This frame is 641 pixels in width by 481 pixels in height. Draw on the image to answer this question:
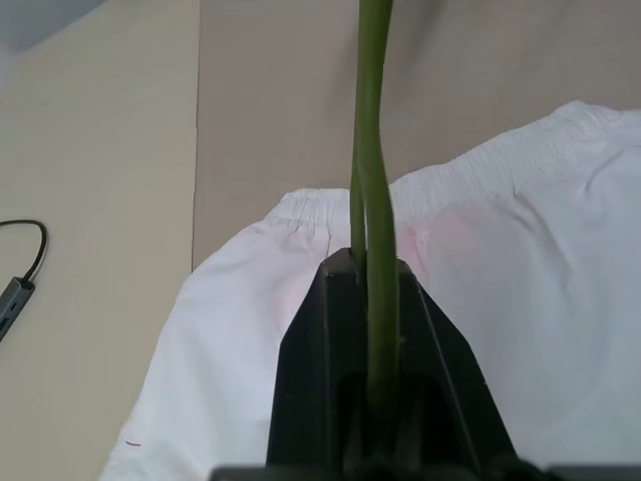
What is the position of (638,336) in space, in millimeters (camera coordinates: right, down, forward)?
(150, 46, 183)

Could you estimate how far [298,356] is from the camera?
0.06 meters

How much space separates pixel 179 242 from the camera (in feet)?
1.13

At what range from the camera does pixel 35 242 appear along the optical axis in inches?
17.65

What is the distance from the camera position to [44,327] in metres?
0.38

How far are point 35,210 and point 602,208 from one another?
0.57m

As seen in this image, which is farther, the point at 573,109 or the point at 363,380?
the point at 573,109

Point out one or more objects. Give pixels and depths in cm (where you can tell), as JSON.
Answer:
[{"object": "shorts", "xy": [521, 252], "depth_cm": 21.2}, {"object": "wire hanger", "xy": [372, 151]}]

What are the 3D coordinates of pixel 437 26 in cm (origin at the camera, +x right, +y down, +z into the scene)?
(9.4, -17.2, 31.3)

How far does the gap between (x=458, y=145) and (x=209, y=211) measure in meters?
0.21

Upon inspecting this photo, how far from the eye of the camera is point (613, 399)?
18.0cm

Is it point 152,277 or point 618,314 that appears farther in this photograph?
point 152,277

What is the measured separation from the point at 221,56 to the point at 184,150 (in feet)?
0.39

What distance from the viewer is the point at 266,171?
0.33 m

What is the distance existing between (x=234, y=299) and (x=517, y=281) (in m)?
0.17

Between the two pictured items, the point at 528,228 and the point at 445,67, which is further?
the point at 445,67

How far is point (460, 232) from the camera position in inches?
8.92

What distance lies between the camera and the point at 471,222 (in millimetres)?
227
